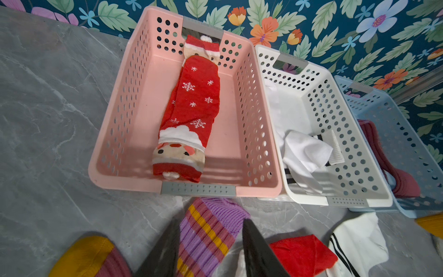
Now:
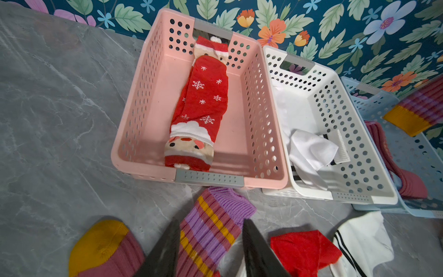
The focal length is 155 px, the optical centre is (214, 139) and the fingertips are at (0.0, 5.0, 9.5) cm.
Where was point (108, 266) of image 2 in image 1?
out of view
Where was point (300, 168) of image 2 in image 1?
[294, 171]
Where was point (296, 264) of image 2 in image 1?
[292, 273]
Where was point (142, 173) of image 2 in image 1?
[124, 188]
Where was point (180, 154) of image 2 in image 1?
[169, 162]
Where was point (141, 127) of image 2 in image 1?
[127, 133]
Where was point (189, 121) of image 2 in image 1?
[178, 125]
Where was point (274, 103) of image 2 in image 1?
[267, 105]
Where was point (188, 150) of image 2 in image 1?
[178, 157]
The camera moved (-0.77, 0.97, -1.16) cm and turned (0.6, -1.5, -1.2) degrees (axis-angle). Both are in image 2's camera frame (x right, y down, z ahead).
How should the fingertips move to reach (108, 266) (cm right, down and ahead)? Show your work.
Match in image 1: out of view, so can't triangulate
Depth by eye ~ 16.7 cm
Right of the camera ~ -11.5 cm
Down from the camera ~ 12.9 cm
Offset = (right, down, depth) - fingertips = (-11.5, 12.9, 16.7) - (0.0, 5.0, 9.5) = (-11.5, 7.9, 7.2) cm
Is that point where the fingertips would close? no
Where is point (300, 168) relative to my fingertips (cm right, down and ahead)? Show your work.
Match in image 1: (294, 171)
Lens distortion: small
Without the rotation = (294, 171) rotated by (-0.6, 1.5, 1.2) degrees = (299, 175)
Shift in y = 175 - 168 = 7 px, too small to triangulate
Depth by eye ~ 29.9 cm
Right of the camera ~ 16.6 cm
Down from the camera ~ 5.3 cm
Offset = (right, down, depth) - fingertips = (16.6, 5.3, 29.9) - (0.0, 5.0, 9.5) = (16.6, 0.3, 20.4) cm
Is that point where the fingertips would close? no
